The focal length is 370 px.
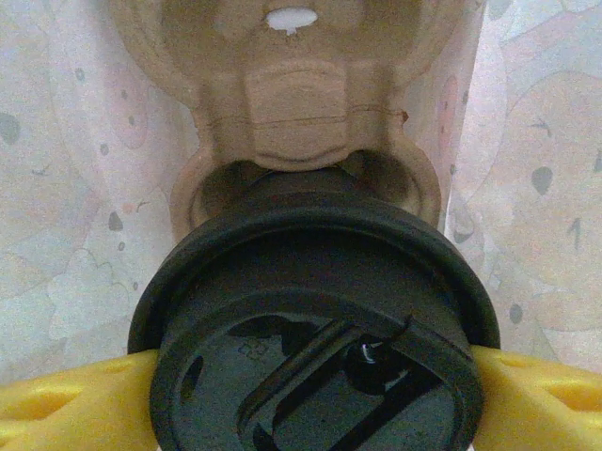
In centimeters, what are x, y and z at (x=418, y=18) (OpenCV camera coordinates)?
(3.6, -6.4, 11.4)

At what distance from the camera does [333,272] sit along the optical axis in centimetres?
7.4

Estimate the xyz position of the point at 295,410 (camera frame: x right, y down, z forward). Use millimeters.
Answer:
(-1, 40, 80)

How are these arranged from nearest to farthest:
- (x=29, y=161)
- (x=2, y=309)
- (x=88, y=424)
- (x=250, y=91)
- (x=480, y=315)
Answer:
(x=88, y=424), (x=480, y=315), (x=250, y=91), (x=29, y=161), (x=2, y=309)

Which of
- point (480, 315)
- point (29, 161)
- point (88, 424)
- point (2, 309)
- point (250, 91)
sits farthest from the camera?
point (2, 309)

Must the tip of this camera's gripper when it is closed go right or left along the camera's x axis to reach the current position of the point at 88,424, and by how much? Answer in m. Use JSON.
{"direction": "left", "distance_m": 0.040}

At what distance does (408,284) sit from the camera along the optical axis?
0.259 feet

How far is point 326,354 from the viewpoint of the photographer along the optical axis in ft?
0.24

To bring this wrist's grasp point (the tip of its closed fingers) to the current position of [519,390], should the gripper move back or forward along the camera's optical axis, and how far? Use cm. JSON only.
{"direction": "back", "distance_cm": 2.5}

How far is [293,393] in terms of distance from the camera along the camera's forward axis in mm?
78

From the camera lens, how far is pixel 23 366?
23.4cm

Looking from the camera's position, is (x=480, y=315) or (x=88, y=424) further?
(x=480, y=315)

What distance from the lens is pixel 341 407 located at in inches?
3.11

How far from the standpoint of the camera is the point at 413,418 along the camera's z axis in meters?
0.08

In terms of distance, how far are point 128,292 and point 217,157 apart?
4.72 inches

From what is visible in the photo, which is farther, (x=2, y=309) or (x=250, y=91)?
(x=2, y=309)

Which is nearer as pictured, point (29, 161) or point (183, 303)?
point (183, 303)

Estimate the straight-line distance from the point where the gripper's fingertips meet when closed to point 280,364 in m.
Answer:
0.02

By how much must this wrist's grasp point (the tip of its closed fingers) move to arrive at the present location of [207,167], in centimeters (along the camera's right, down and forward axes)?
(-3.5, -5.6, 4.0)

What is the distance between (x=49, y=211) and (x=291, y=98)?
0.463 feet

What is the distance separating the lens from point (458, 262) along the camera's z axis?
8.4cm

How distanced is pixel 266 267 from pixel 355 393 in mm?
32

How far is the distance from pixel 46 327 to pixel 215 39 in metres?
0.20

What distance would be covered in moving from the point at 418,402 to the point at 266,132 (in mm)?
93

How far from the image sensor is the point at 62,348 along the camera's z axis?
0.23 meters

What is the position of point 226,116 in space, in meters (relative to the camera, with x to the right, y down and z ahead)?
(-0.026, -0.037, 0.126)
